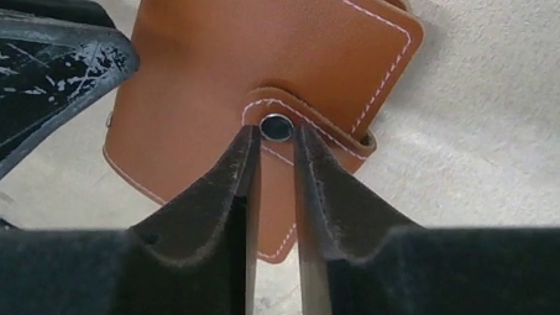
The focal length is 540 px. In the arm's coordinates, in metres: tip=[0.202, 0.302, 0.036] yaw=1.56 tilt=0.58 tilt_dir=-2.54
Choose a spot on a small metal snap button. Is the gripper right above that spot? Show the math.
Small metal snap button: pixel (277, 126)
Spot straight below the gripper: (283, 126)
Gap right in the image ≈ -0.002 m
Gap up in the image ≈ 0.000 m
Image right, in the arm's axes = (cos(yaw), sin(yaw)) = (cos(1.56), sin(1.56)) = (0.011, 1.000)
Image up, in the arm's axes = (-sin(yaw), cos(yaw)) = (-1.000, 0.011)
Move = gap right · image right + gap up · image up = -0.002 · (0.011, 1.000) + 0.000 · (-1.000, 0.011) = (0.000, -0.002) m
Target = tip + move = (0.202, 0.302) + (0.000, -0.002) = (0.202, 0.300) m
Length of the move = √(0.000² + (-0.002)²) = 0.002 m
Lined up (within 0.02 m)? 0.002 < 0.02, so yes
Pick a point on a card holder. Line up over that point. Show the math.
Card holder: pixel (273, 35)
Spot straight below the gripper: (283, 126)
Gap right in the image ≈ -0.004 m
Gap up in the image ≈ 0.026 m
Image right, in the arm's axes = (cos(yaw), sin(yaw)) = (cos(1.56), sin(1.56)) = (0.011, 1.000)
Image up, in the arm's axes = (-sin(yaw), cos(yaw)) = (-1.000, 0.011)
Move = gap right · image right + gap up · image up = -0.004 · (0.011, 1.000) + 0.026 · (-1.000, 0.011) = (-0.026, -0.004) m
Target = tip + move = (0.202, 0.302) + (-0.026, -0.004) = (0.176, 0.298) m
Length of the move = √((-0.026)² + (-0.004)²) = 0.026 m
Lined up before the move (within 0.02 m)? 0.026 ≥ 0.02, so no
